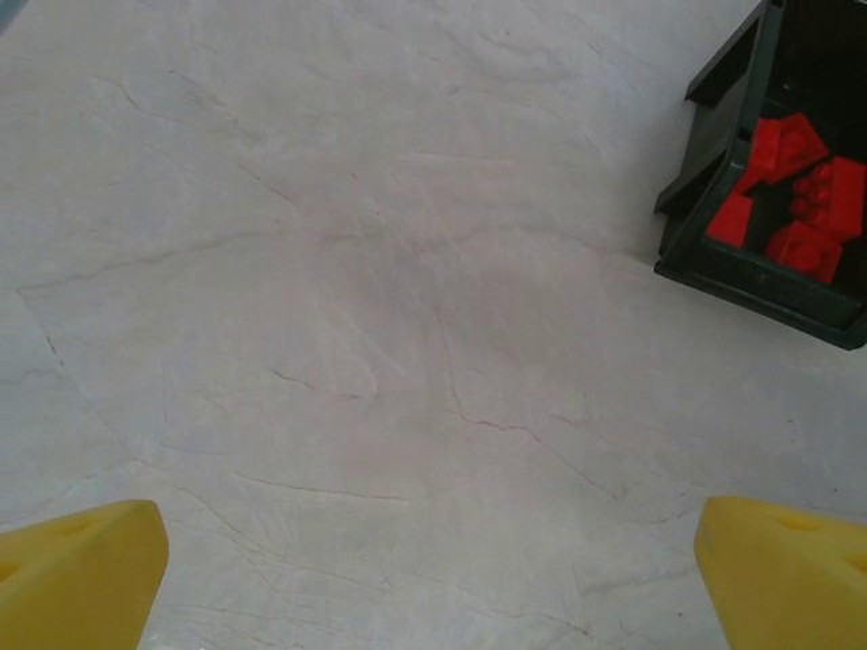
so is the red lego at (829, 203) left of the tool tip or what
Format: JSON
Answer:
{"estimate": false}
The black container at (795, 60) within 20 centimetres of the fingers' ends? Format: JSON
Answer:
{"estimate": false}
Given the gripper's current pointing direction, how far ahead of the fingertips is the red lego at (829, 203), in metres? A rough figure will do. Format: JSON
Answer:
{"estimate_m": 0.24}
